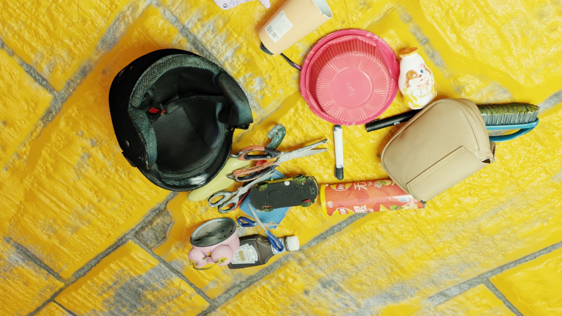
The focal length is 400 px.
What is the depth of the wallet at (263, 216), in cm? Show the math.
Edges: (283, 174), (250, 217)
Real size across the line of sight ~ 12.6 cm
Size in the image = sqrt((283 - 250)**2 + (217 - 174)**2) = 54 px
Distance from the camera = focal length * real size / size in the image = 400 * 12.6 / 54 = 93.3 cm
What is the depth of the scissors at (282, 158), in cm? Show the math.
Edges: (228, 178), (326, 138)
Real size across the line of sight ~ 22.0 cm
Size in the image = sqrt((326 - 228)**2 + (178 - 138)**2) = 106 px
Distance from the camera = focal length * real size / size in the image = 400 * 22.0 / 106 = 83.0 cm
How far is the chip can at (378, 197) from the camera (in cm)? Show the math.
Edges: (322, 211), (425, 203)
Real size across the line of sight ~ 22.4 cm
Size in the image = sqrt((425 - 322)**2 + (211 - 203)**2) = 103 px
Distance from the camera = focal length * real size / size in the image = 400 * 22.4 / 103 = 87.0 cm
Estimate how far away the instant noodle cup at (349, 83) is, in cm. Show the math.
Edges: (300, 77), (398, 77)
Real size across the line of sight ~ 18.5 cm
Size in the image = 398 - 300 = 98 px
Distance from the camera = focal length * real size / size in the image = 400 * 18.5 / 98 = 75.5 cm
